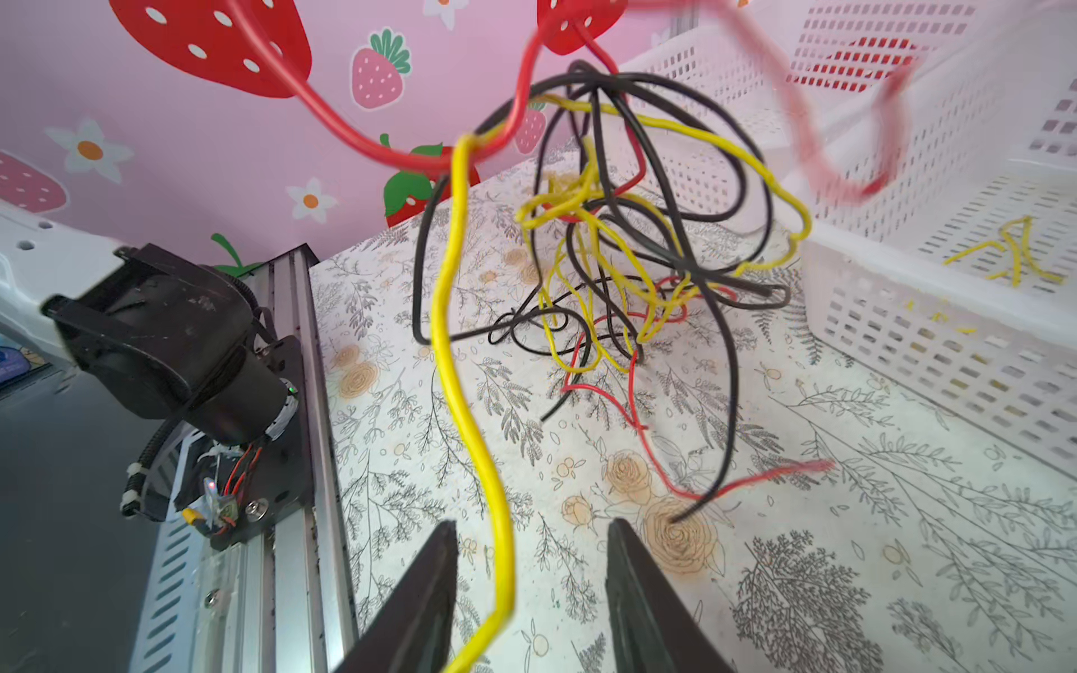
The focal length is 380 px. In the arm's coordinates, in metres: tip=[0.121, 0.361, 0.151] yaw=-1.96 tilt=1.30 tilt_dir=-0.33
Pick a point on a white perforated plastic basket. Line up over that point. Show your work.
White perforated plastic basket: at (974, 340)
Spot straight below the gripper: (588, 650)
Offset right in the picture ~ 0.196 m
Offset up in the picture ~ 0.086 m
Picture right, in the arm's axes = (cos(yaw), sin(yaw)) = (cos(-1.96), sin(-1.96)) = (-0.379, -0.925)
Picture up, in the arm's axes = (-sin(yaw), cos(yaw)) = (0.925, -0.379)
Move = offset right * picture right + offset up * picture up = 0.196 * (-0.379, -0.925) + 0.086 * (0.925, -0.379) = (0.005, -0.214) m
Target = tip + move = (0.121, 0.361) + (0.005, -0.214) = (0.126, 0.147) m
Distance to move = sqrt(0.005**2 + (-0.214)**2) = 0.214 m
Already lined up (within 0.02 m)? 0.214 >= 0.02, so no
